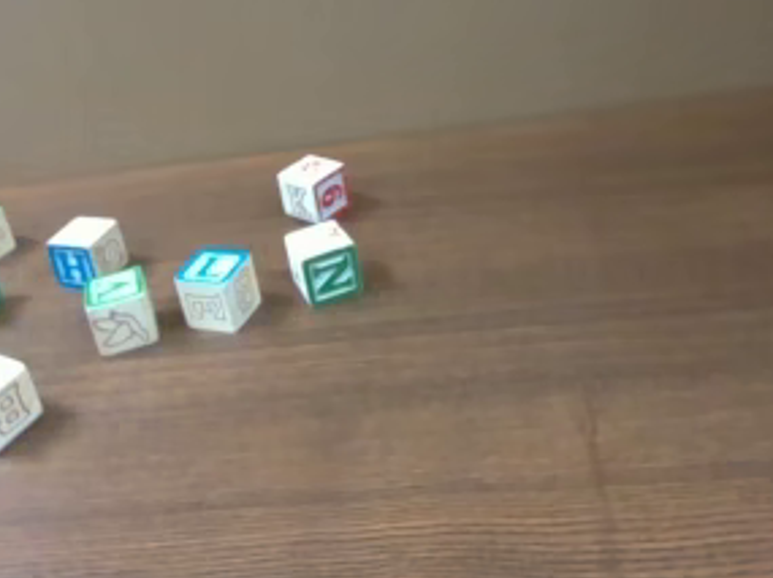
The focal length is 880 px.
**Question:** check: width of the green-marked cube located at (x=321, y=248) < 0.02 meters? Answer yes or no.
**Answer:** no

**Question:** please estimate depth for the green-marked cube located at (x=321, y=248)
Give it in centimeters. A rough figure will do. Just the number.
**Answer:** 45

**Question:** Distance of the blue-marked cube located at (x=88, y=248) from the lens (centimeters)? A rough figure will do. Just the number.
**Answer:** 49

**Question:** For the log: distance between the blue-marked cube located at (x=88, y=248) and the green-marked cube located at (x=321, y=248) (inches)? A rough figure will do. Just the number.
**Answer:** 5

